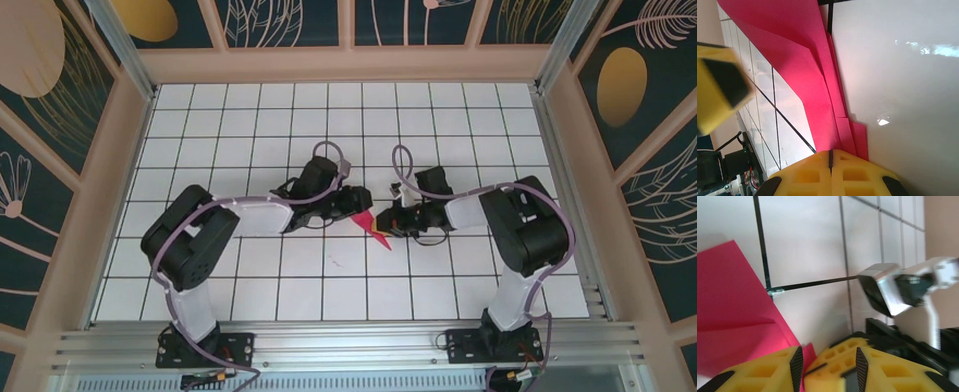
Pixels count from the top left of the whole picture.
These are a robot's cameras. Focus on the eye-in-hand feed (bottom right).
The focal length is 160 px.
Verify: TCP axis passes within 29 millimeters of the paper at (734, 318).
No
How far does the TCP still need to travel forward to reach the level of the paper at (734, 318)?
0.016 meters ahead.
